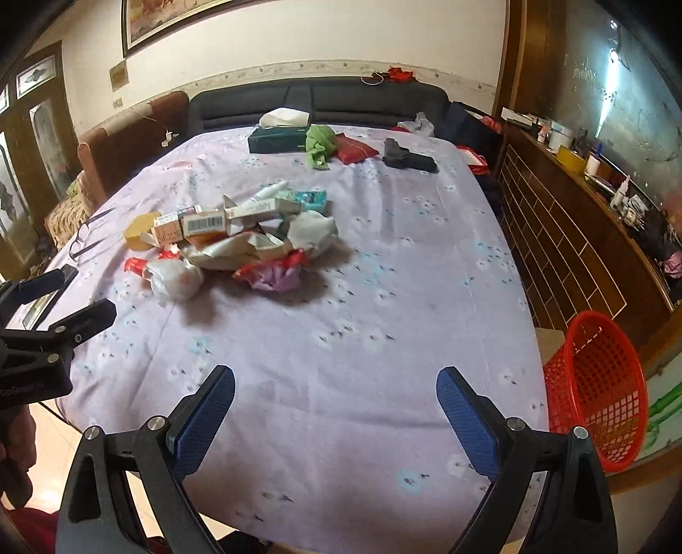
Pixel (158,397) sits 192 mm from the camera.
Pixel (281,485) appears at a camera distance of 156 mm.
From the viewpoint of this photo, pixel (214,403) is 86 mm away.
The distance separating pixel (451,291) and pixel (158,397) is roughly 329 mm.
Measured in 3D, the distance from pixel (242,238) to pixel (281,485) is 226 mm.
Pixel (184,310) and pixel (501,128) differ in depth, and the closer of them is pixel (184,310).
